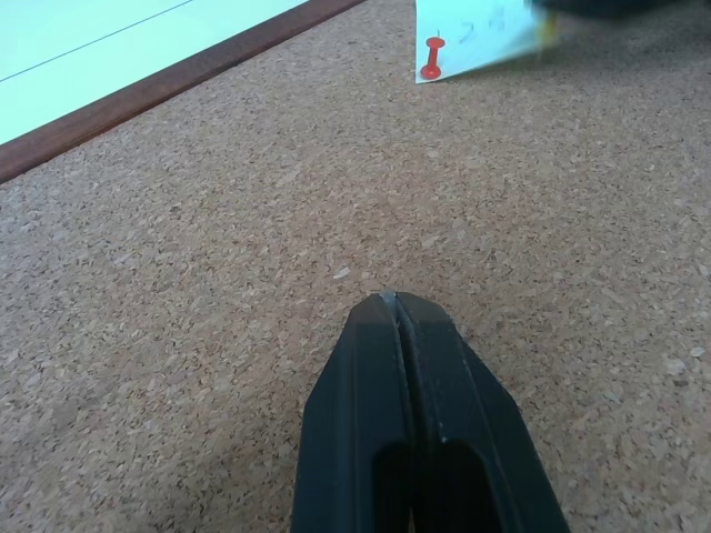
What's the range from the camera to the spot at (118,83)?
19.8 centimeters
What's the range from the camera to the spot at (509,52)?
17.2 centimeters
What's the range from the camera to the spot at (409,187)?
13.1 centimeters
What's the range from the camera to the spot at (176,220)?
12.9 centimeters
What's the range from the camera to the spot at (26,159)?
14.8 centimeters
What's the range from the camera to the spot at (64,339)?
10.8 centimeters
